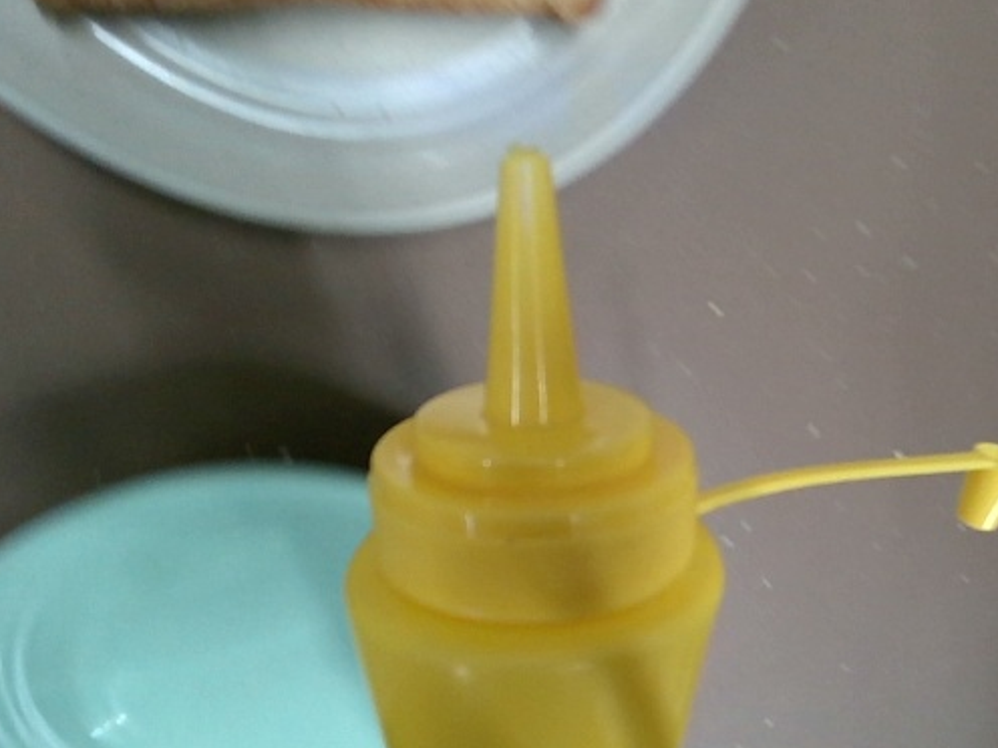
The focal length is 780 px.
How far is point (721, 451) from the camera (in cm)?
28.8
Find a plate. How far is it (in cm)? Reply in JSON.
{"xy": [304, 117], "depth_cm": 18.4}
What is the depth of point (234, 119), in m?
0.178
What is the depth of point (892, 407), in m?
0.302
